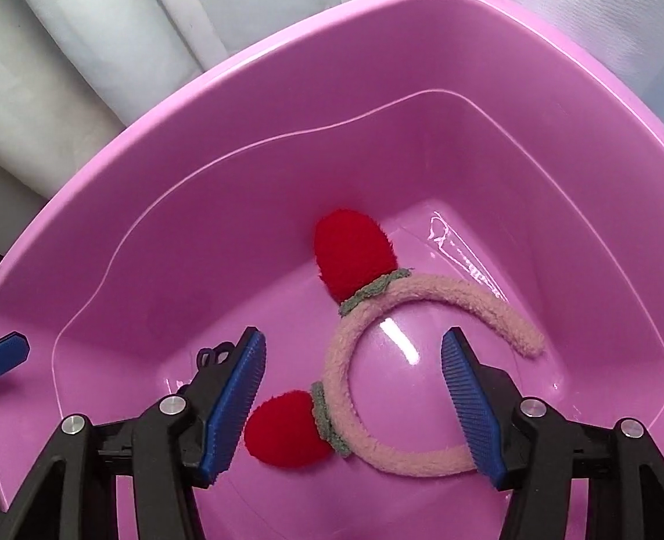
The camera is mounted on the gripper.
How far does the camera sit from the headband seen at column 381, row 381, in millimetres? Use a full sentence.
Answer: The distance from the camera to the headband seen at column 381, row 381 is 255 mm.
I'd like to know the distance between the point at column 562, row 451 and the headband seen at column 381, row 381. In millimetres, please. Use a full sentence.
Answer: The point at column 562, row 451 and the headband seen at column 381, row 381 sit about 202 mm from each other.
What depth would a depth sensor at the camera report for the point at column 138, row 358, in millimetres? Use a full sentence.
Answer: The point at column 138, row 358 sits 267 mm from the camera.
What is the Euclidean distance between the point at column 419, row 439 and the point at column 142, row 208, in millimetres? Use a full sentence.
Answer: As the crow flies, the point at column 419, row 439 to the point at column 142, row 208 is 234 mm.
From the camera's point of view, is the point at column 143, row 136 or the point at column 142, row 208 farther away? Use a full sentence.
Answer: Between the point at column 143, row 136 and the point at column 142, row 208, the one that lies farther from the camera is the point at column 142, row 208.
